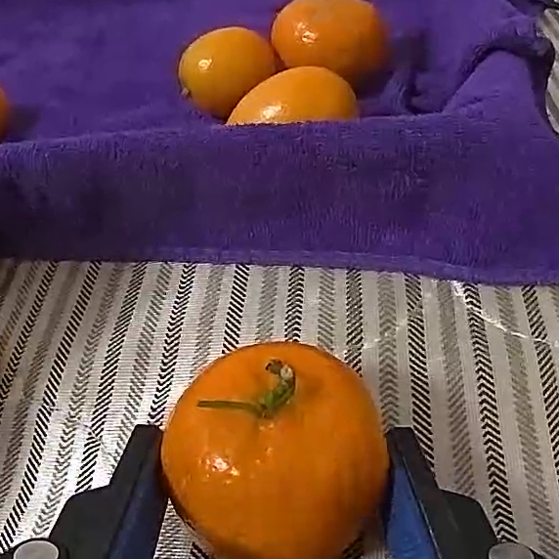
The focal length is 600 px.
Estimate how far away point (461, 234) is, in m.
0.151
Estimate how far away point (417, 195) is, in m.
0.148
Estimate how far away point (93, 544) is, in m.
0.080
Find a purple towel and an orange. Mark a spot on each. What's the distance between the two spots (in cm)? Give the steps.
Purple towel: pixel (454, 177), depth ≈ 14.4 cm
Orange: pixel (275, 446), depth ≈ 9.9 cm
Gap in the image plane ≈ 7.0 cm
Depth gap = 14.4 - 9.9 = 4.5 cm
Straight-line distance = sqrt(gap in the image plane^2 + depth gap^2) = sqrt(7.0^2 + 4.5^2) = 8.3 cm
